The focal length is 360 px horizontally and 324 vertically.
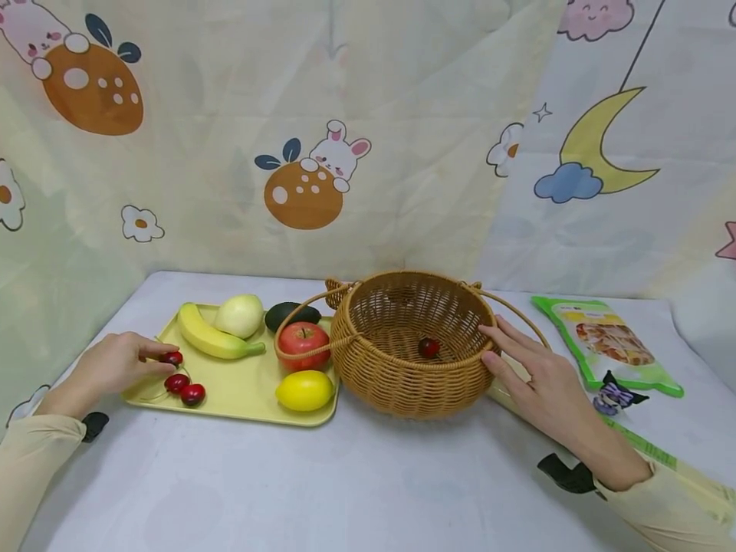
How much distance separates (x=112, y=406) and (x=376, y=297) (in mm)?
424

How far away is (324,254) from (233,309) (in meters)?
0.211

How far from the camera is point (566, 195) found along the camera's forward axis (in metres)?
0.630

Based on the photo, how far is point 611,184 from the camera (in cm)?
61.6

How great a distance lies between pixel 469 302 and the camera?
0.551m

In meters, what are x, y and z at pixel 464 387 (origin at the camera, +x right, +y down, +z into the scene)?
(0.110, 0.143, 0.422)

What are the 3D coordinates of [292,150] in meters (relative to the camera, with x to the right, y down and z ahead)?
(-0.118, -0.217, 0.547)

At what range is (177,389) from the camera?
47.7 centimetres

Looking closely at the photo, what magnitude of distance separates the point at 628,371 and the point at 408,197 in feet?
1.446

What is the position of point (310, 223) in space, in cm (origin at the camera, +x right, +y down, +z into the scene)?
(-10.3, -10.3, 63.0)

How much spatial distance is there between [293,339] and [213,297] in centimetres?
28.1

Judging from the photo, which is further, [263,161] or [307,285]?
[307,285]

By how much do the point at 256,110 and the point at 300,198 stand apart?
0.524 feet

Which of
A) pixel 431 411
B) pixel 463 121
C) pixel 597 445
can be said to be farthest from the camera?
pixel 463 121

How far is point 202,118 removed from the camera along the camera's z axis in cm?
51.1

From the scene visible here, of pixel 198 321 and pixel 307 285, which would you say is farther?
pixel 307 285

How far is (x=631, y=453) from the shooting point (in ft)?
1.172

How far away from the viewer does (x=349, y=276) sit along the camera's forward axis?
73.3cm

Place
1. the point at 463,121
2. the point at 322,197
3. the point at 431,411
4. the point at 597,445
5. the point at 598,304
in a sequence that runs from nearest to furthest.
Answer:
the point at 597,445
the point at 431,411
the point at 463,121
the point at 322,197
the point at 598,304

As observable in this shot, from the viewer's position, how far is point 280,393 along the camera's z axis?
477 millimetres

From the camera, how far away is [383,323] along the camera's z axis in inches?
24.72

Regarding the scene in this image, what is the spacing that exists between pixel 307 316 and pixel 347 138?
1.037 feet

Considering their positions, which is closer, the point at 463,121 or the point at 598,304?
the point at 463,121
